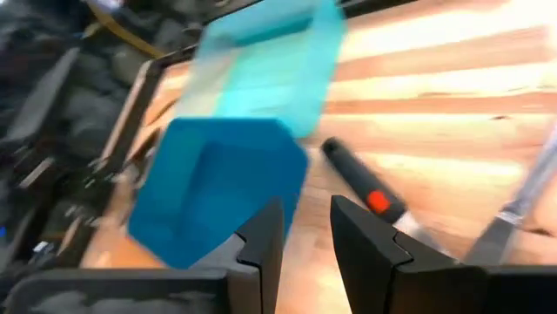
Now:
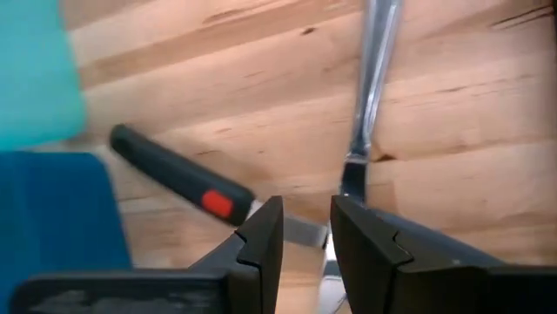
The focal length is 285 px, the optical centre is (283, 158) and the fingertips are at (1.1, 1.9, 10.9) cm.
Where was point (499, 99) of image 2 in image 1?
out of view
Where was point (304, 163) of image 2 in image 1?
[456, 208]
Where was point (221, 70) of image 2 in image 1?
[416, 126]
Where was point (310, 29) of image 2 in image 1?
[502, 116]
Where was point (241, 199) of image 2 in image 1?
[396, 205]
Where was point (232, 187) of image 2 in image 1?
[392, 197]
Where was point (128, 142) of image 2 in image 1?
[334, 147]
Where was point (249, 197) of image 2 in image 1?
[401, 207]
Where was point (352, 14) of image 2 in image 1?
[546, 114]
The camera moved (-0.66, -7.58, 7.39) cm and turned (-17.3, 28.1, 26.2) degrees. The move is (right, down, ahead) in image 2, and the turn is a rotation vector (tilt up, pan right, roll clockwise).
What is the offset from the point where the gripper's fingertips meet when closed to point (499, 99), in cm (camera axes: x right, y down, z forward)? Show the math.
In image 1: out of view, so can't triangulate
Estimated depth ≈ 15.9 cm
Right of the camera ≈ 12.3 cm
Down from the camera ≈ -3.3 cm
From the fingertips = (right, down, depth) - fingertips = (12.3, -3.3, 15.9) - (1.1, 1.9, 10.9) = (11.2, -5.2, 5.0) cm
If I closed now, would that point be between the fingertips? no
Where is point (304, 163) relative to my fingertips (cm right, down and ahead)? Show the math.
In image 1: (456, 208)
Lens distortion: small
With the camera's turn undone = (456, 208) rotated by (17.3, -28.1, -26.2) degrees = (289, 79)
Disparity in y = 79 - 163 = -84 px
Pixels from centre = 79 - 158 = -79 px
Depth = (focal length * move down - pixels from centre * move ahead) / disparity = (285 * (-7.58) - (-79) * 7.39) / (-84) = (-2160.3 - (-583.81)) / (-84) = -1576.49 / (-84) = 18.8 cm
Right of the camera = (x - centre x) * depth / focal length = (304 - 283) * 18.8 / 285 = 1.4 cm
Down from the camera = (y - centre y) * depth / focal length = (163 - 158) * 18.8 / 285 = 0.3 cm
From the fingertips = (right, down, depth) - fingertips = (1.4, 0.3, 18.8) - (1.1, 1.9, 10.9) = (0.3, -1.6, 7.9) cm
If I closed now, would that point be between the fingertips? no
